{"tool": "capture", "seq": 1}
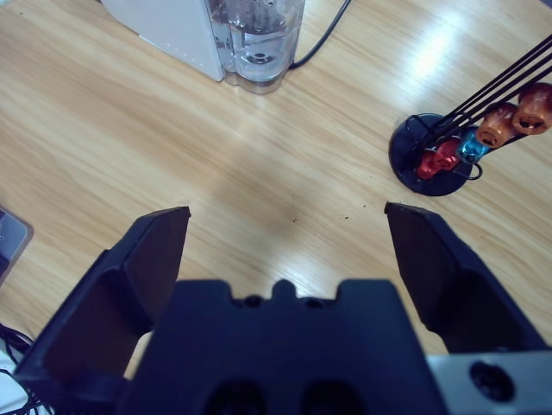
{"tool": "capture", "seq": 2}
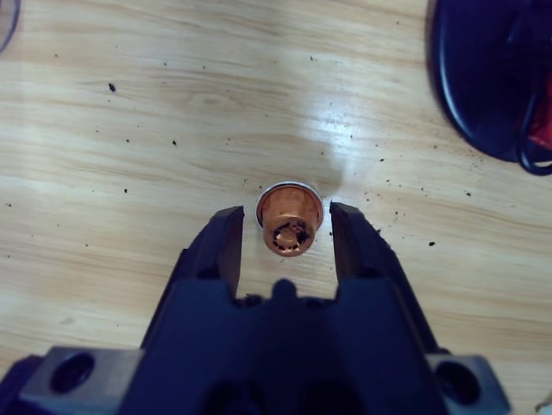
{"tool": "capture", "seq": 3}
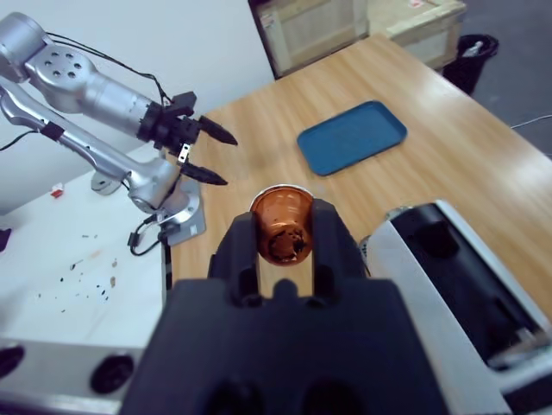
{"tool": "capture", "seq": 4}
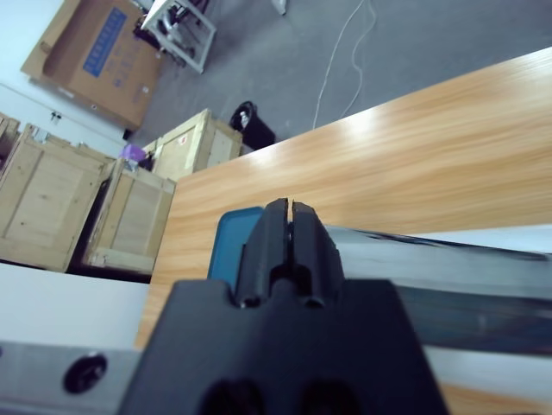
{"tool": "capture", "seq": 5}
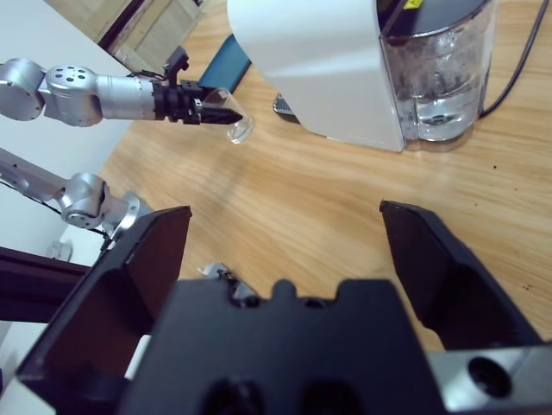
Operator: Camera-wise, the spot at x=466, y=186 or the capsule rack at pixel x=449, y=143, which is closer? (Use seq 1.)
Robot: The capsule rack at pixel x=449, y=143
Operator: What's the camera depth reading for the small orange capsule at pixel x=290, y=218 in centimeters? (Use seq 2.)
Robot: 10 cm
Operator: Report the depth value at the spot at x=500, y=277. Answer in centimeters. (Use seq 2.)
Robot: 16 cm
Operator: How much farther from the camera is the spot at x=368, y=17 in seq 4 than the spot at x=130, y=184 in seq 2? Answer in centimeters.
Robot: 152 cm
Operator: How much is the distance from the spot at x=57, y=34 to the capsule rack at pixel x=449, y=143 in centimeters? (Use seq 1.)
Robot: 50 cm
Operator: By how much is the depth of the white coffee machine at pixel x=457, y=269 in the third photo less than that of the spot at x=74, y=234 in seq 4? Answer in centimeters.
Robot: 61 cm
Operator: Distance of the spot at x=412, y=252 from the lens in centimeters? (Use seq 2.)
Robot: 15 cm
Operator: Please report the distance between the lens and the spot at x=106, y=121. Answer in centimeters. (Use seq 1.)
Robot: 31 cm
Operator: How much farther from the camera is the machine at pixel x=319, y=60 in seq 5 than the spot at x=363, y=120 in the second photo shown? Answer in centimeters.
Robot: 15 cm
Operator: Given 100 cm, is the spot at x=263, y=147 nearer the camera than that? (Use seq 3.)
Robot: Yes
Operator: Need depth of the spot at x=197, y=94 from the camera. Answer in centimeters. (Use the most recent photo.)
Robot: 47 cm
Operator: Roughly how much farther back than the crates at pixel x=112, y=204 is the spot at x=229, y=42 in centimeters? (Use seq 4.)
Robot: 199 cm
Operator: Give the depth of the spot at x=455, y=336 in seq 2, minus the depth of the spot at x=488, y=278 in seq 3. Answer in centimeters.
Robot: -4 cm
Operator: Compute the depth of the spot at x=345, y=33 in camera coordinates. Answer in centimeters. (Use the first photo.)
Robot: 35 cm
